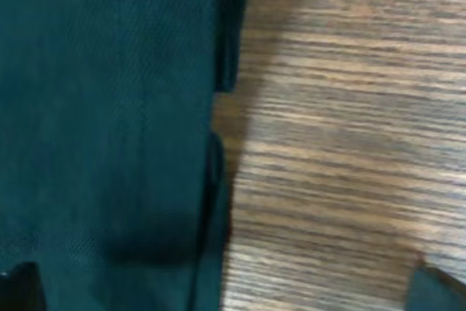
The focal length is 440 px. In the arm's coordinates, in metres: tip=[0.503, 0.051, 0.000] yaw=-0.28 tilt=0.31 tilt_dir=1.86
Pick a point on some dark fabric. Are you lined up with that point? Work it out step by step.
Dark fabric: pixel (19, 42)
Going straight down, the gripper lands at: (242, 263)
Gap right in the picture ≈ -0.048 m
Gap up in the picture ≈ 0.052 m
Picture right, in the arm's axes = (cos(yaw), sin(yaw)) = (cos(-0.28), sin(-0.28)) = (0.961, -0.276)
Picture up, in the arm's axes = (-sin(yaw), cos(yaw)) = (0.276, 0.961)
Move = gap right × picture right + gap up × picture up = -0.048 × (0.961, -0.276) + 0.052 × (0.276, 0.961) = (-0.032, 0.063) m
Goal = tip + move = (0.503, 0.051) + (-0.032, 0.063) = (0.471, 0.114) m
Distance to move = √((-0.032)² + 0.063²) = 0.071 m
Lined up (within 0.02 m)? 0.071 ≥ 0.02, so no
